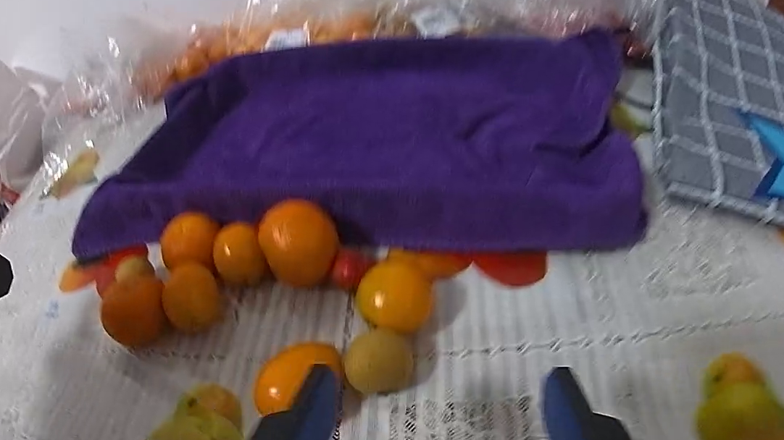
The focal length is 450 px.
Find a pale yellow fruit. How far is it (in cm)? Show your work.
Position in the image: (379, 360)
Edge pixels: (343, 365), (415, 356)
Size in pixels = sqrt((415 - 343)^2 + (365 - 356)^2) = 73 px
Actual size: about 3.0 cm
Depth = focal length * actual size / size in pixels = 450 * 3.0 / 73 = 18.5 cm
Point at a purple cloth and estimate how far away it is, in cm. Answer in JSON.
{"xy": [387, 146], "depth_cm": 29.6}
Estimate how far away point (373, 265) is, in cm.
21.1
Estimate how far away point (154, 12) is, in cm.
45.1
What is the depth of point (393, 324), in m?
0.19
